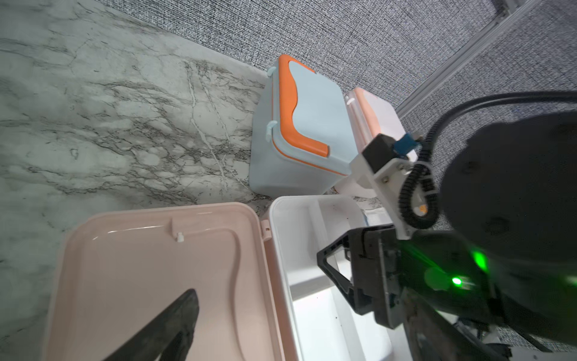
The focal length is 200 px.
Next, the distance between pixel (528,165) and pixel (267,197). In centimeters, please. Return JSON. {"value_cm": 35}
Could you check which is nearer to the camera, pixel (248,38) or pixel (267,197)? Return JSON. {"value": "pixel (267,197)"}
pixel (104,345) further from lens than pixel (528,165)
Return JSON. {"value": true}
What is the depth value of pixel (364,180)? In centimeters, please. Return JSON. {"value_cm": 19}
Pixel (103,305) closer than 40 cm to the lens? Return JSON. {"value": true}
